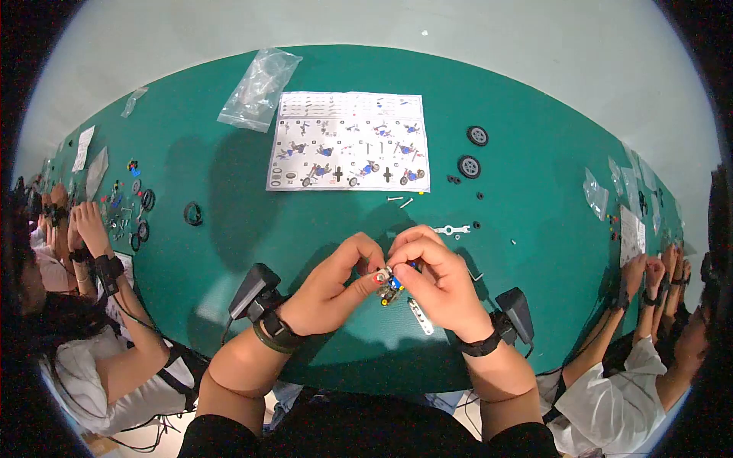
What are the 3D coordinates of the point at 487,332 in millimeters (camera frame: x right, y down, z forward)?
(128, 118, 213)

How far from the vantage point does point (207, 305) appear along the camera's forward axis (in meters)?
0.284

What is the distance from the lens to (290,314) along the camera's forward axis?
0.212 metres

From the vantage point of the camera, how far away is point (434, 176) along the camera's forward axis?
1.070 ft

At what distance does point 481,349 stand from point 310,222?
0.264m

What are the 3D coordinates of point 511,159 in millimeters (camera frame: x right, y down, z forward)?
(241, -109, 335)

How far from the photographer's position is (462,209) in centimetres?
32.2

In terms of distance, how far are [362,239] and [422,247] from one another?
0.057 meters

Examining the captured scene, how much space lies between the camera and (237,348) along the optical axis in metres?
0.221

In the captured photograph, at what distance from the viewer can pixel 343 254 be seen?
0.688ft

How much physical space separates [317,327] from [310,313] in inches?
0.69

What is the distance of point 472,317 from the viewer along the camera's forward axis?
0.210 metres

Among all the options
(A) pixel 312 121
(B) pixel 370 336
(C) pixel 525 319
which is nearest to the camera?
(C) pixel 525 319

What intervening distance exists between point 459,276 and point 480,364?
0.134 m

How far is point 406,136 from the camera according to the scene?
33.4cm

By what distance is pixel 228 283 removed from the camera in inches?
11.46

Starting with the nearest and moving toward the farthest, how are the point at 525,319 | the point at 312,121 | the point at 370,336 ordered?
the point at 525,319, the point at 370,336, the point at 312,121

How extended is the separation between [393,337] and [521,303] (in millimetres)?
172

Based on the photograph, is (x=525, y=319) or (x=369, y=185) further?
(x=369, y=185)

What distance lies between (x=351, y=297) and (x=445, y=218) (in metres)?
0.180

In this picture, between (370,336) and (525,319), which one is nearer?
(525,319)

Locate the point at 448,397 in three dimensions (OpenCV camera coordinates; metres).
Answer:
(0.176, 0.382, 0.391)

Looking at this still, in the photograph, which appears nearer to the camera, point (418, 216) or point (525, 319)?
point (525, 319)
